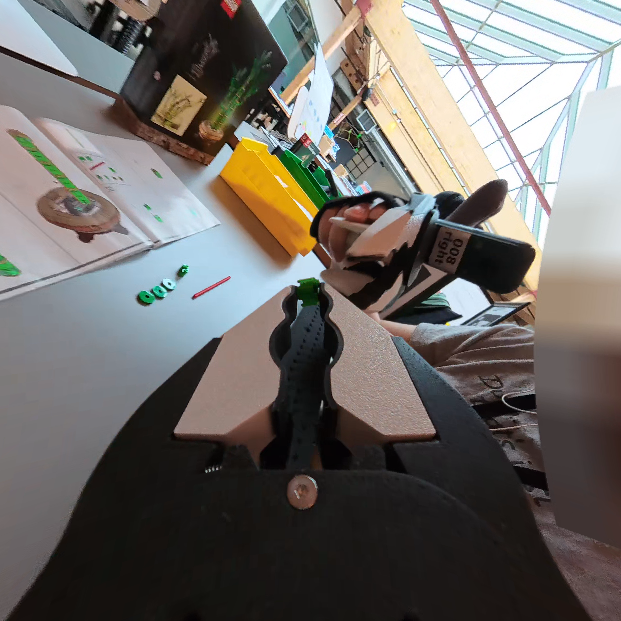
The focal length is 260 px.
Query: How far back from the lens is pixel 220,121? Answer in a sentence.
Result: The distance between the lens and pixel 220,121 is 20.5 inches.
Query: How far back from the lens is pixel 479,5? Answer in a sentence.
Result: The distance between the lens and pixel 479,5 is 189.5 inches.
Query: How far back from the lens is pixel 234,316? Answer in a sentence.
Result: The distance between the lens and pixel 234,316 is 14.8 inches.
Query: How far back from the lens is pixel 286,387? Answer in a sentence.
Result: The distance between the lens and pixel 286,387 is 13.6 inches.
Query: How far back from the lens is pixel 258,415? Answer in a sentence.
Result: The distance between the lens and pixel 258,415 is 2.7 inches.
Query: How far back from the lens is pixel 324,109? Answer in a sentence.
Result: The distance between the lens and pixel 324,109 is 59.6 inches.
